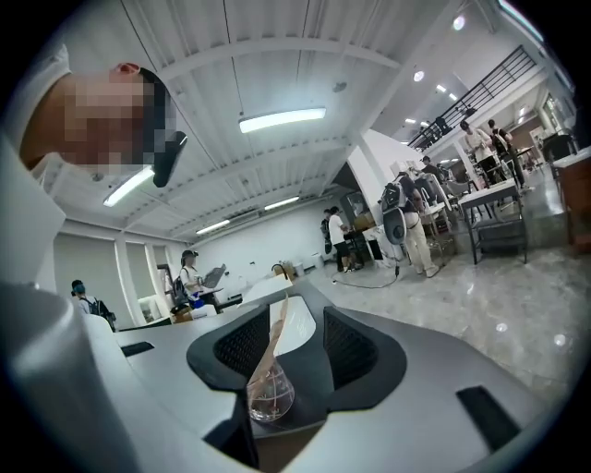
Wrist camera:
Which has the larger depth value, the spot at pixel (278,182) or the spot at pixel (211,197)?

the spot at pixel (278,182)

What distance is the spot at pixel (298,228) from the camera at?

4.81 m

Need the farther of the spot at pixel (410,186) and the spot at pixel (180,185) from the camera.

the spot at pixel (180,185)

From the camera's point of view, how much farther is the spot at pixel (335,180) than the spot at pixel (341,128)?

2.04 m

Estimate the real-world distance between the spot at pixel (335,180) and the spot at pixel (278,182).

1.97 m

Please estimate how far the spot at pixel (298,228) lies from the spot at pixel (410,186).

3.70 m

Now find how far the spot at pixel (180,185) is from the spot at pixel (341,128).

3.36 m

